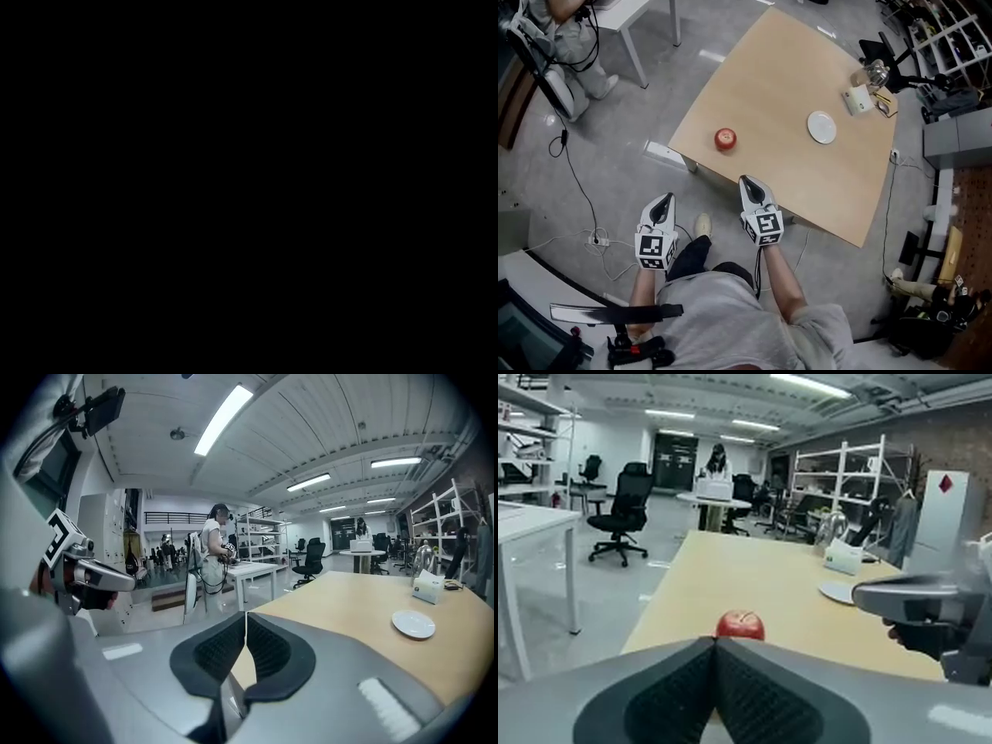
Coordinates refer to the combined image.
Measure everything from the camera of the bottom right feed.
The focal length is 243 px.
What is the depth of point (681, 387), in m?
4.292
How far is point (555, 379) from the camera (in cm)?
360.4
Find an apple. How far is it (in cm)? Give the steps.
Position in the image: (739, 627)
Endpoints: (717, 622), (764, 626)
Apparent span = √((764 - 717)² + (626 - 622)²) = 47 px
Physical span ≈ 7.2 cm
Distance = focal length × physical span / apparent span = 243 × 7.2 / 47 = 37.2 cm
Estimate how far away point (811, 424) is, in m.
5.211
